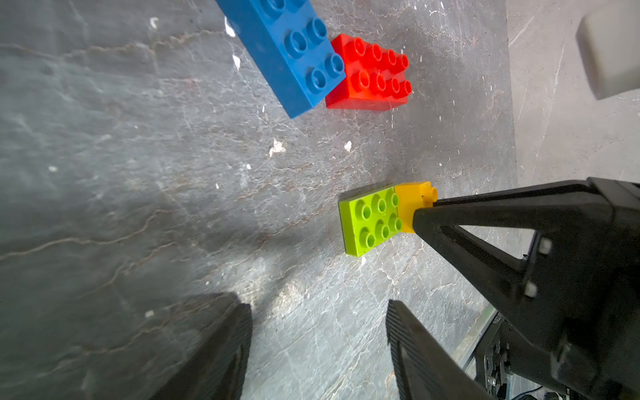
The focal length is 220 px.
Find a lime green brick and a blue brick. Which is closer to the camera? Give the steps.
Lime green brick: at (372, 222), depth ≈ 13.8 cm
Blue brick: at (281, 29), depth ≈ 9.4 cm
Comparison: 9.4 < 13.8
Closer to the camera: blue brick
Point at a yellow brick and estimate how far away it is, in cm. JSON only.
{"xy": [416, 193], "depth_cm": 14.3}
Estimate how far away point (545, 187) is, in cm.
11.2
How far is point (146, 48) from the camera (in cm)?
7.9
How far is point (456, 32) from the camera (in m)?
0.287
